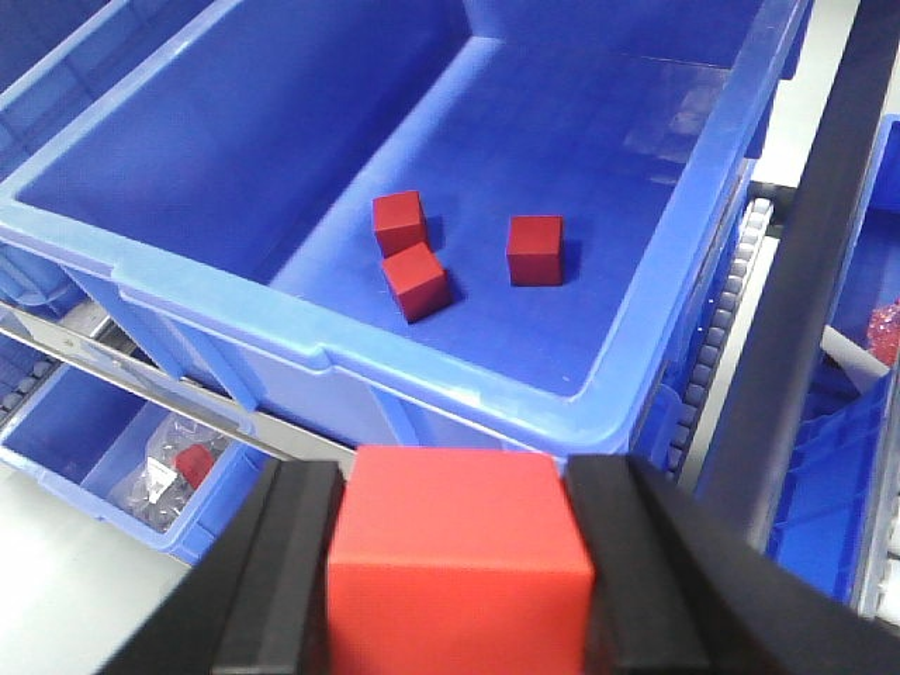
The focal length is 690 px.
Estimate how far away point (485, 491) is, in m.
0.102
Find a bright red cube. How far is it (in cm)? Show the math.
Pixel: (398, 214)
Edge pixels: (375, 229), (424, 216)
Size in pixels = sqrt((424 - 375)**2 + (229 - 216)**2) = 51 px
Real size ~ 3.7 cm
Distance from the camera = focal length * real size / size in pixels = 690 * 3.7 / 51 = 50.1 cm
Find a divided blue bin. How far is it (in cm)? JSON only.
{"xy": [76, 436], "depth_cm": 105.6}
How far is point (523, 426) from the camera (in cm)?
23.7
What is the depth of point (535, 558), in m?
0.086
